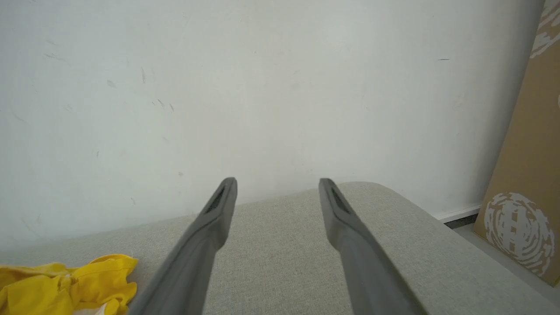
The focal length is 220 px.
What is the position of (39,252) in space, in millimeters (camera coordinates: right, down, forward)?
(-415, 166, 356)

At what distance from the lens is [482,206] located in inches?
26.36

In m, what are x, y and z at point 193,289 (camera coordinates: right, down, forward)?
(-0.025, 0.039, 0.063)

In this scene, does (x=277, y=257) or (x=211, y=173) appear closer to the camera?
(x=277, y=257)

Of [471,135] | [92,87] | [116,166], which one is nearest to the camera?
[92,87]

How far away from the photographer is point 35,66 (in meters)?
0.370

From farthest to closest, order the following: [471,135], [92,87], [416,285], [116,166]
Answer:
[471,135] > [116,166] > [92,87] > [416,285]

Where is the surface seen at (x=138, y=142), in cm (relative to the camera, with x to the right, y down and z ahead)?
(-29.3, -3.1, 45.2)

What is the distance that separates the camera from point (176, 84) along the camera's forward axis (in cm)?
42.4

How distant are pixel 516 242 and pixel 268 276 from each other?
0.783 metres

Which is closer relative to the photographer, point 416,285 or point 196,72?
point 416,285

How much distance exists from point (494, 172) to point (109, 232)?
99.1cm

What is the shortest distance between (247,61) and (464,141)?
2.122 ft

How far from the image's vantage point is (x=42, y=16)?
0.349 metres

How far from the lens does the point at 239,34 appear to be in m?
0.412

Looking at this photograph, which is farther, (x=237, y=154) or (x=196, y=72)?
(x=237, y=154)

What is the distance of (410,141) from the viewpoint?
57.5 centimetres

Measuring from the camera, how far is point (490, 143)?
0.632 meters

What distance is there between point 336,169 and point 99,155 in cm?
54.4

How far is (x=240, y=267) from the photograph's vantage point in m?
0.269

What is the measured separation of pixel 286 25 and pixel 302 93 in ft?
0.448

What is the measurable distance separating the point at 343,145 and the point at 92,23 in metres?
0.560

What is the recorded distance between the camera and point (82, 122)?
0.418 metres
